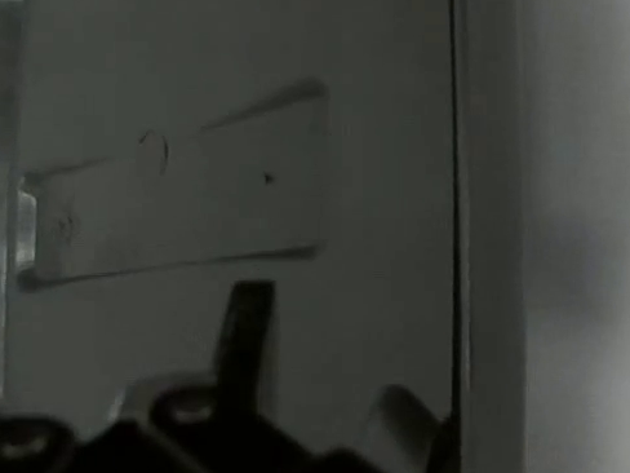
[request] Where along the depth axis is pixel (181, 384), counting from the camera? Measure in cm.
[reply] It's about 12.1 centimeters away.
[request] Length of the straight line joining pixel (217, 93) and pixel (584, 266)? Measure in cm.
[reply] Roughly 14.5 centimeters in a straight line.
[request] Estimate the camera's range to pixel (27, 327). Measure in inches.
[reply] Looks like 17.3 inches.
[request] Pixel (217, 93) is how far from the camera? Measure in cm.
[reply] It's roughly 35.0 centimeters from the lens.
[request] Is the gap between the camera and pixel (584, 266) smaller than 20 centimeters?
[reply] No
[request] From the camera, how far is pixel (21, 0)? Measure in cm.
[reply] The camera is 48.3 centimeters from pixel (21, 0).
